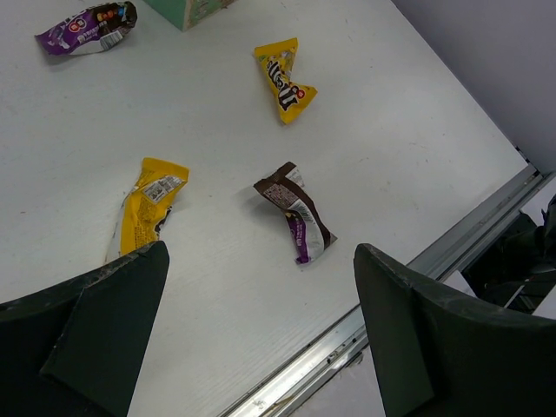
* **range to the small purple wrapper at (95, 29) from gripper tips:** 41 cm
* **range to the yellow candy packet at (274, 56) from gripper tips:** 42 cm
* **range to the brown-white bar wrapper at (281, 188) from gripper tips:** 24 cm
